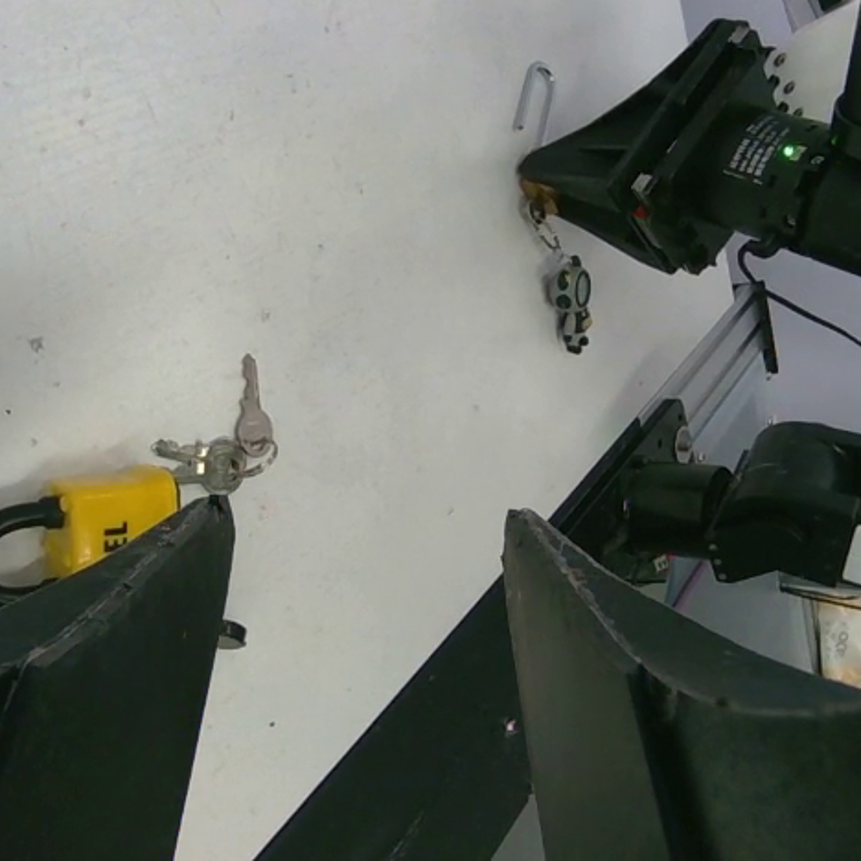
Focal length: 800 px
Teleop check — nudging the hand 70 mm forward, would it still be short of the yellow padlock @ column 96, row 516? No
